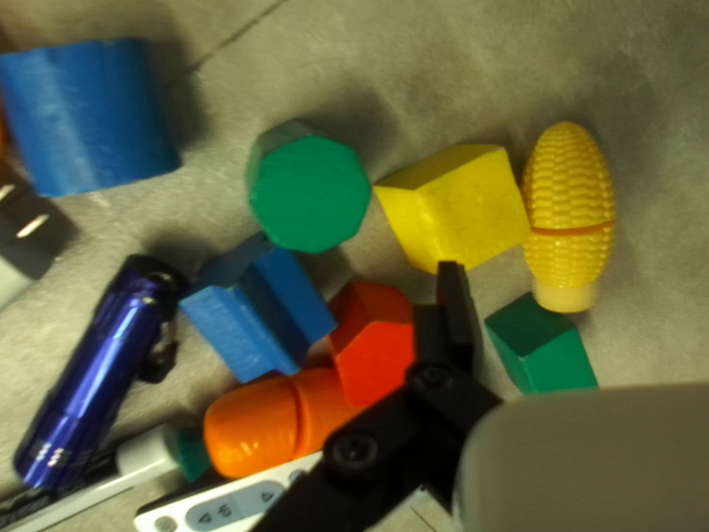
(1) From where this photo was taken, how far away is the spot at pixel column 213, row 479? Measure in centimeters.
Solution: Its depth is about 22.4 cm.
(2) Depth to the spot at pixel column 8, row 160, please. Measure in centimeters.
Solution: The camera is 18.2 cm from the spot at pixel column 8, row 160.
(3) depth from camera for the spot at pixel column 224, row 57
Measure in centimeters.
Solution: That's 18.5 cm.
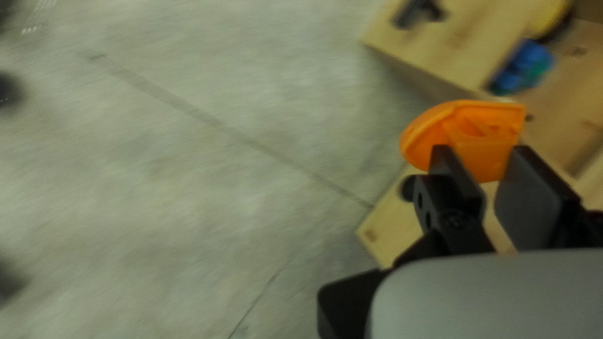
(4) From where this photo was taken, how far away is the spot at pixel column 188, row 169? Measure in centimeters.
Solution: Its depth is about 35.4 cm.
(5) Depth to the spot at pixel column 252, row 38, please. Measure in centimeters.
Solution: The camera is 31.8 cm from the spot at pixel column 252, row 38.
(6) depth from camera for the spot at pixel column 360, row 182
Measure in centimeters.
Solution: That's 44.6 cm.
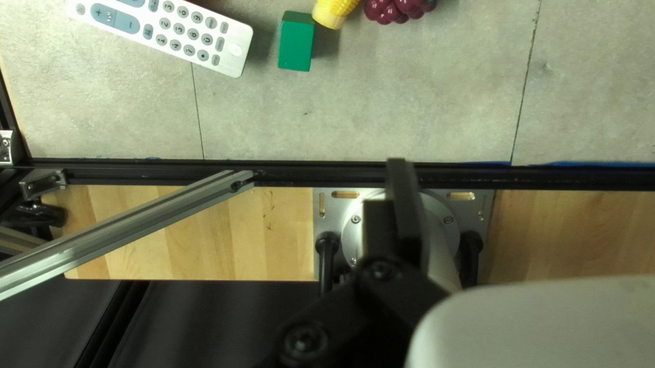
(7) From where this photo was taken, how far away is the spot at pixel column 143, row 259? Measure in centimeters.
Solution: Its depth is about 58.2 cm.
(8) Depth to the spot at pixel column 401, row 211, please. Measure in centimeters.
Solution: The camera is 12.0 cm from the spot at pixel column 401, row 211.
(9) depth from camera for the spot at pixel column 294, row 152
Measure in centimeters.
Solution: That's 50.7 cm.
